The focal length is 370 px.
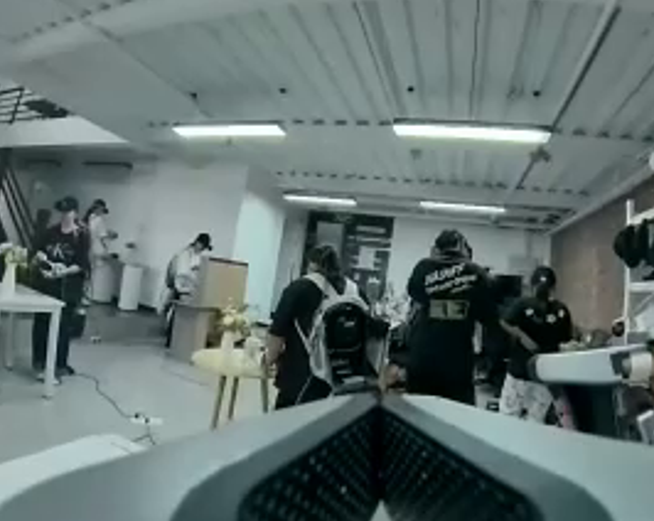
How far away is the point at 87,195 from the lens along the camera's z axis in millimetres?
5092

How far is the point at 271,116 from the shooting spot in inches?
146.21

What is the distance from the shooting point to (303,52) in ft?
8.05

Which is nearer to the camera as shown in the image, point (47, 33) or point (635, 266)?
point (635, 266)

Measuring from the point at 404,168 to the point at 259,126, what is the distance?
1.97 metres

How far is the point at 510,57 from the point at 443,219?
7.775ft

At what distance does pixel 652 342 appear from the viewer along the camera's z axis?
27.0 cm

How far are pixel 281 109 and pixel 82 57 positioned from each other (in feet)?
6.41

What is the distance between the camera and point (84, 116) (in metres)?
3.66

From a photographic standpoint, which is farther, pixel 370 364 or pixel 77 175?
pixel 77 175

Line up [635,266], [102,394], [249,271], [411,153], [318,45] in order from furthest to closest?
[249,271] → [411,153] → [102,394] → [318,45] → [635,266]

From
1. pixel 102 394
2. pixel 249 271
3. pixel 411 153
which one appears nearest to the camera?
pixel 102 394

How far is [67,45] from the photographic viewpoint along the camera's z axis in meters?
2.35

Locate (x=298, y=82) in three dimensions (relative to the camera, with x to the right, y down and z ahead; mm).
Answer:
(-260, -1485, 2900)

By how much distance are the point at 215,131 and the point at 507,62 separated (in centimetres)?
248.6

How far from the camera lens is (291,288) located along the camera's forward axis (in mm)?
1740

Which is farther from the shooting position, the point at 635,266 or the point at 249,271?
the point at 249,271

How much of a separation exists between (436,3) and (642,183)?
107.75 inches

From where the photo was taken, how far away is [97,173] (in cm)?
507.5

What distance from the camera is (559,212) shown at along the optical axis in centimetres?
409.7

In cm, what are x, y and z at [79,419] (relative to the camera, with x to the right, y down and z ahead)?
(-170.9, 112.6, 232.6)

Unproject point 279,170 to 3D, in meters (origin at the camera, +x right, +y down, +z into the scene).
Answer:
(-0.662, -1.204, 4.939)

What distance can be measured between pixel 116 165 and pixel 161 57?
2.81 m
